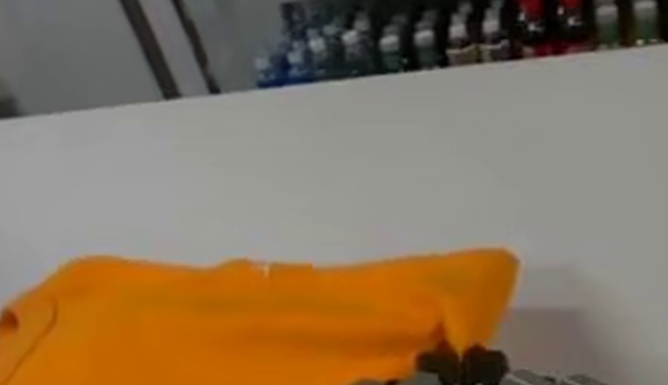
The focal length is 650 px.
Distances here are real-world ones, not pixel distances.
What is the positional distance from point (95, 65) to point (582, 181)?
2235 millimetres

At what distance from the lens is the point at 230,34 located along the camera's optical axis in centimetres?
144.8

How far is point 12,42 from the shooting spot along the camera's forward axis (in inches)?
94.85

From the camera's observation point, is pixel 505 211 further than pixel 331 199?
No

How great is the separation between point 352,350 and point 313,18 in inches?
55.78

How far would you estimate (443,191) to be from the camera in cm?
40.1

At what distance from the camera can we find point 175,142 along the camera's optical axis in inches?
23.11

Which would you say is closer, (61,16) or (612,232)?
(612,232)

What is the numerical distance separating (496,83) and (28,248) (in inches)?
14.37

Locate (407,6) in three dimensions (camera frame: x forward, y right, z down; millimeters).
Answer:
(1497, 173, -423)

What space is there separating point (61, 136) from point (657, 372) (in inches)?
23.68

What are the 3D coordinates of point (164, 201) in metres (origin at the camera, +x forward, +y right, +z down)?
(0.501, -0.120, 0.007)

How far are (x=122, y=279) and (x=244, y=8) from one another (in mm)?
1191

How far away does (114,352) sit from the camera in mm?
354

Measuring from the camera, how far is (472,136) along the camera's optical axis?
0.446m

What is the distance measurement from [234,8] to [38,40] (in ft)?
4.027

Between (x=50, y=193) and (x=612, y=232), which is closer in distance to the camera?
(x=612, y=232)

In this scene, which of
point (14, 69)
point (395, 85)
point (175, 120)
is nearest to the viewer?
point (395, 85)

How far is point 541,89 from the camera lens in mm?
472

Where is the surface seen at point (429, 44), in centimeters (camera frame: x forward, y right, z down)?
(130.8, 19.5, -29.8)

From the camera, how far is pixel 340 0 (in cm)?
157.6

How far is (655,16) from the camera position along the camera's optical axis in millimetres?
1120

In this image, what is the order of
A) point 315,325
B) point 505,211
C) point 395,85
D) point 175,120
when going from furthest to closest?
point 175,120 > point 395,85 > point 505,211 > point 315,325
